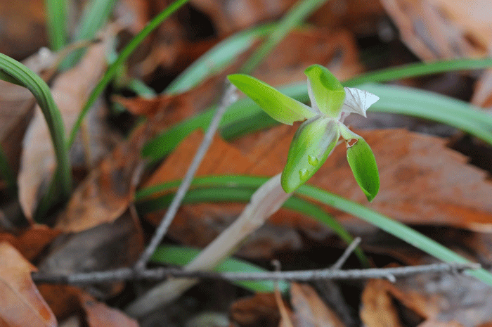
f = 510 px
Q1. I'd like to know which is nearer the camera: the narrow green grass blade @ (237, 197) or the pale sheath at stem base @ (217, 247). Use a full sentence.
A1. Checking the narrow green grass blade @ (237, 197) against the pale sheath at stem base @ (217, 247), the one with less depth is the pale sheath at stem base.

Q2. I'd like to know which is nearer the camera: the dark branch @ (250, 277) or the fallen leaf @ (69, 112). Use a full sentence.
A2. Checking the dark branch @ (250, 277) against the fallen leaf @ (69, 112), the one with less depth is the dark branch.

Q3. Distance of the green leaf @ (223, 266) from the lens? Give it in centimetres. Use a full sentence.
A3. The z-distance from the camera to the green leaf @ (223, 266) is 16.4 centimetres.

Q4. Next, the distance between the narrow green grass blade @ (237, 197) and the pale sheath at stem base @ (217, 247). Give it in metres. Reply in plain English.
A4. Straight-line distance, the narrow green grass blade @ (237, 197) to the pale sheath at stem base @ (217, 247): 0.026 metres.

